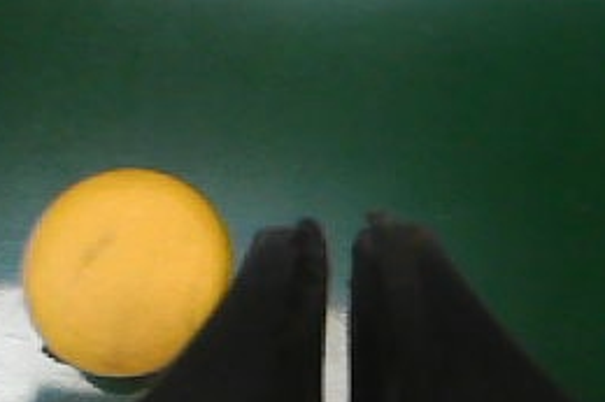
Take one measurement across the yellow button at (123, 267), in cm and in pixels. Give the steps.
True span ≈ 4.0 cm
Edge pixels: (57, 356), (187, 183)
Apparent span = √((187 − 57)² + (356 − 183)²) = 216 px
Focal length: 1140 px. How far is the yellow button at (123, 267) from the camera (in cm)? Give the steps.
Depth = focal length × true span / apparent span = 1140 × 4.0 / 216 = 21.1 cm
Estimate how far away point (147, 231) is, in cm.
21.8
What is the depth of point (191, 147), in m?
0.295
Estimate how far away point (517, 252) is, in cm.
30.2
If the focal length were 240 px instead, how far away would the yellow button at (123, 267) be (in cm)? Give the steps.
Depth = focal length × true span / apparent span = 240 × 4.0 / 216 = 4.4 cm
